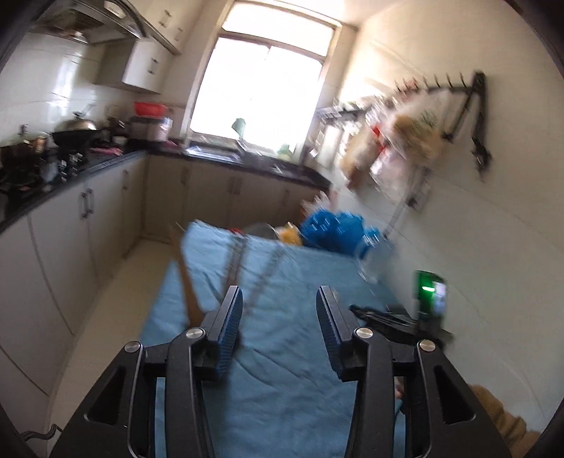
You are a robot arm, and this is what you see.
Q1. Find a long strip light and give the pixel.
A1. Not in view.

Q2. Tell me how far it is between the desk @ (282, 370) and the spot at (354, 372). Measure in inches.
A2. 12.7

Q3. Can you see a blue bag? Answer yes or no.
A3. Yes.

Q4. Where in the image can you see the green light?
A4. (428, 292)

